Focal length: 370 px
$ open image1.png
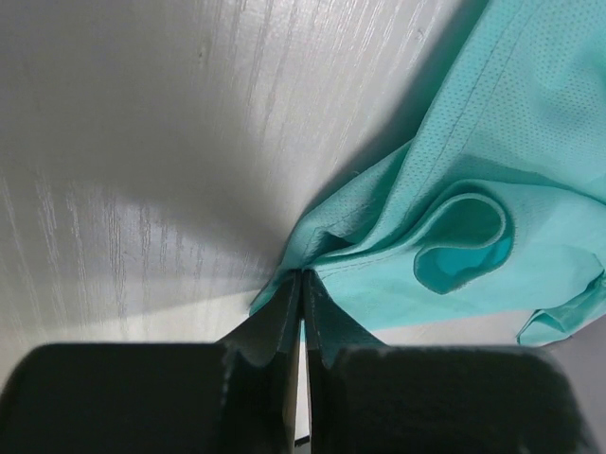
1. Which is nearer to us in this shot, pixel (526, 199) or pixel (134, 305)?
pixel (134, 305)
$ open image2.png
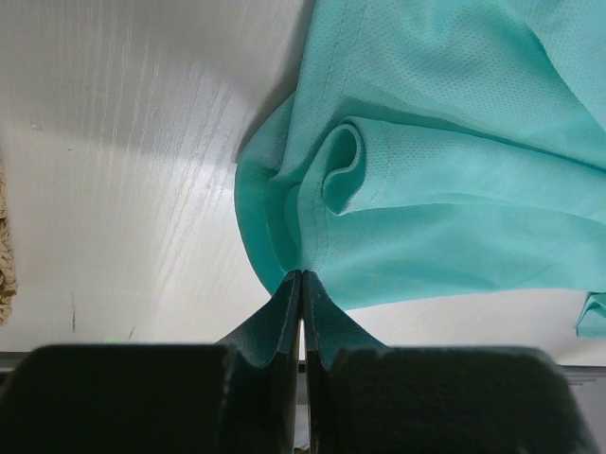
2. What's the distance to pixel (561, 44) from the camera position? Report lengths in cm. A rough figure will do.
11 cm
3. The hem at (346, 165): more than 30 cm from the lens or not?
no
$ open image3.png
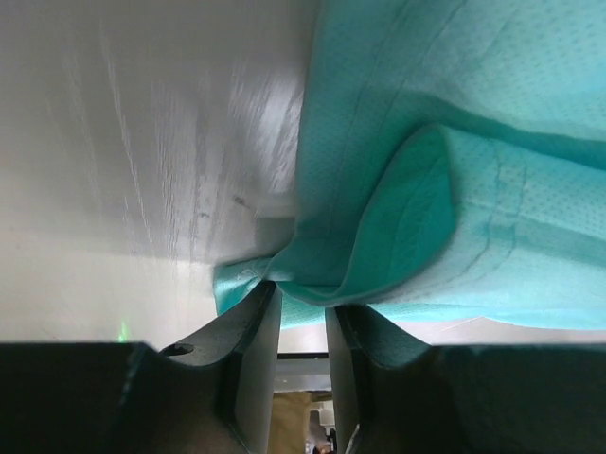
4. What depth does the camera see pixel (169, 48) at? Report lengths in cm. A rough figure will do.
6 cm
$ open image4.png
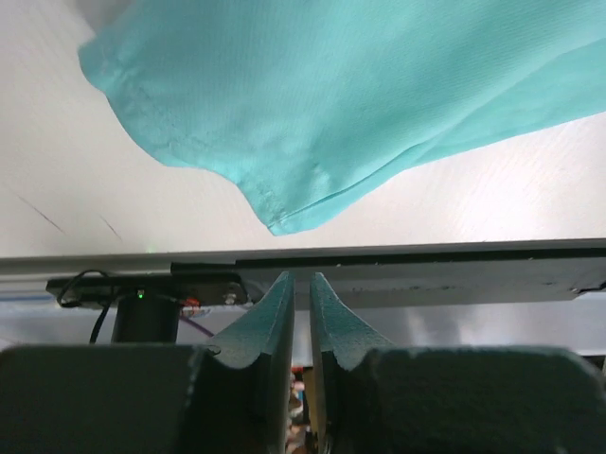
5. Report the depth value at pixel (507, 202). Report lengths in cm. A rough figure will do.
27 cm
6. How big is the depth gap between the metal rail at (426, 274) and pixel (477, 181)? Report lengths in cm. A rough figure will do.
14 cm
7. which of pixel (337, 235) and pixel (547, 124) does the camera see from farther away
pixel (337, 235)
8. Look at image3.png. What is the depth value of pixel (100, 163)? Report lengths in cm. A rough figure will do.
8 cm
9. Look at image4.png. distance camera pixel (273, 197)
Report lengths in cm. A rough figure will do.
21 cm
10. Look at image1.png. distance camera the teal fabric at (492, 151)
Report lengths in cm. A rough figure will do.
12 cm
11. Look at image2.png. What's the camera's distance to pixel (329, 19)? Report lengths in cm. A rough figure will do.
11 cm
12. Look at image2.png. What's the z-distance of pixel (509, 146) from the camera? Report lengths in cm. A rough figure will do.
15 cm
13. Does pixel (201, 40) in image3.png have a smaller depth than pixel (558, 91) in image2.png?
yes
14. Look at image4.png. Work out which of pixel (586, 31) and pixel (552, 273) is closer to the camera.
pixel (586, 31)
